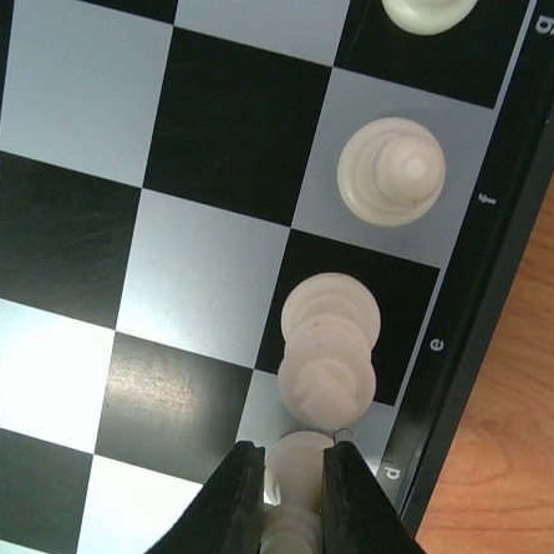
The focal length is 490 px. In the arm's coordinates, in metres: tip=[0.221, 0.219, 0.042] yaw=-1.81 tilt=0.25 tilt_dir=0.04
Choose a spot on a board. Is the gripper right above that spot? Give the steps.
Board: at (115, 202)
Spot straight below the gripper: (297, 470)
Gap right in the image ≈ -0.039 m
Gap up in the image ≈ 0.051 m
Image right, in the arm's axes = (cos(yaw), sin(yaw)) = (cos(-1.81), sin(-1.81)) = (-0.237, -0.972)
Image up, in the arm's axes = (-sin(yaw), cos(yaw)) = (0.972, -0.237)
Move = gap right · image right + gap up · image up = -0.039 · (-0.237, -0.972) + 0.051 · (0.972, -0.237) = (0.059, 0.026) m
New position = tip + move = (0.221, 0.219) + (0.059, 0.026) = (0.280, 0.245) m
Distance to move = √(0.059² + 0.026²) = 0.064 m
Lined up (within 0.02 m)? 0.064 ≥ 0.02, so no
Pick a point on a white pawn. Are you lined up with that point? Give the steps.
White pawn: at (392, 162)
Spot straight below the gripper: (297, 470)
Gap right in the image ≈ 0.014 m
Gap up in the image ≈ 0.057 m
Image right, in the arm's axes = (cos(yaw), sin(yaw)) = (cos(-1.81), sin(-1.81)) = (-0.237, -0.972)
Image up, in the arm's axes = (-sin(yaw), cos(yaw)) = (0.972, -0.237)
Move = gap right · image right + gap up · image up = 0.014 · (-0.237, -0.972) + 0.057 · (0.972, -0.237) = (0.052, -0.027) m
New position = tip + move = (0.221, 0.219) + (0.052, -0.027) = (0.273, 0.192) m
Distance to move = √(0.052² + (-0.027)²) = 0.059 m
Lined up (within 0.02 m)? 0.059 ≥ 0.02, so no
